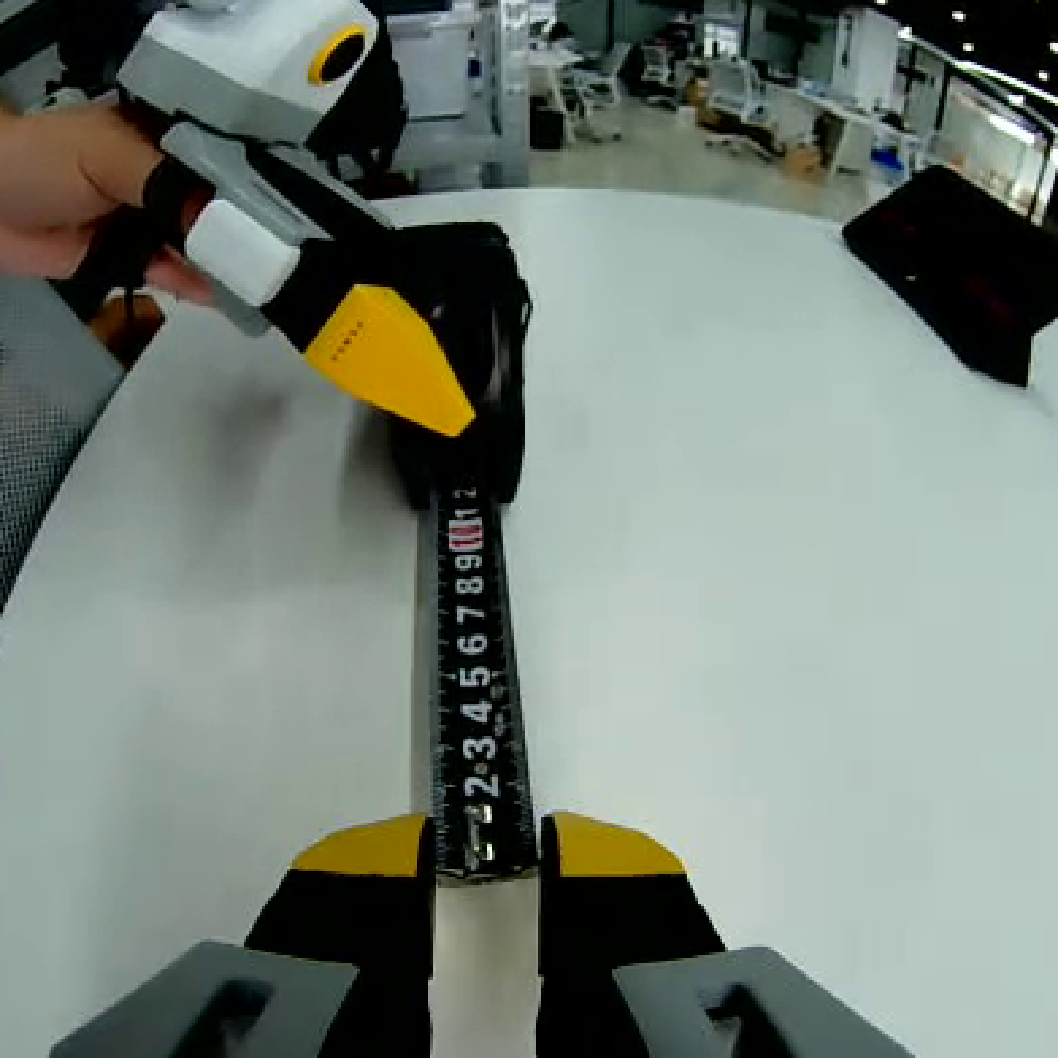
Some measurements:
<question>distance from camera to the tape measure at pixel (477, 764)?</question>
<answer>approx. 12.2 cm</answer>
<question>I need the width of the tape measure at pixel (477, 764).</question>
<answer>approx. 1.9 cm</answer>
